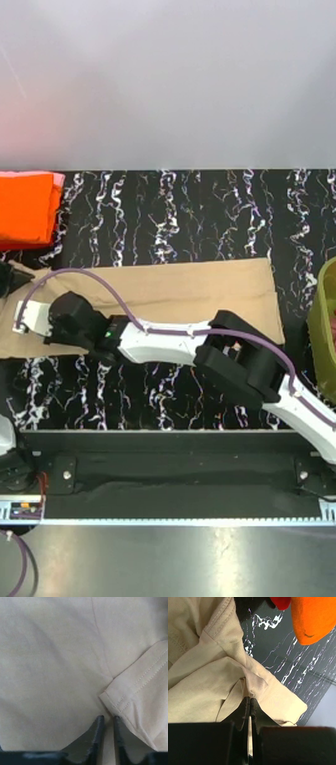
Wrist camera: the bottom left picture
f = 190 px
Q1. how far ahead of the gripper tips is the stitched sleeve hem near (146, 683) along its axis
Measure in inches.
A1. 1.4 inches

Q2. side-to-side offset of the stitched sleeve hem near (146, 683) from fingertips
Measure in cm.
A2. right 3.5 centimeters

